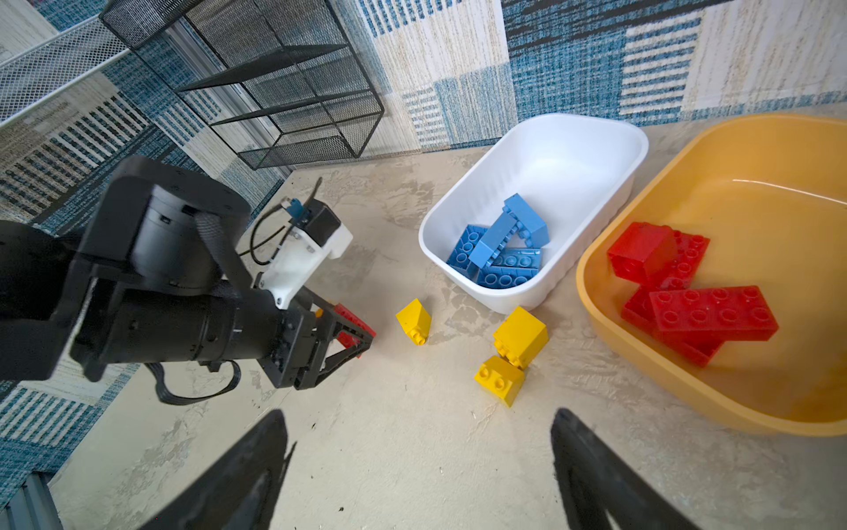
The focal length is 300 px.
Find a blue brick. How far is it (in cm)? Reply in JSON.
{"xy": [534, 234], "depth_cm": 33.3}
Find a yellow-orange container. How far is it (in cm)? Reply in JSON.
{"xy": [751, 188], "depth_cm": 29.0}
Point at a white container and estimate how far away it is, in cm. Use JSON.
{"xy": [566, 159], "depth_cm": 39.9}
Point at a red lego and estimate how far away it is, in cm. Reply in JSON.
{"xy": [698, 315], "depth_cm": 21.7}
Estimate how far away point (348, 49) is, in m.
0.507
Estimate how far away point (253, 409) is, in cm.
39.1
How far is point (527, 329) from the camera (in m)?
0.274
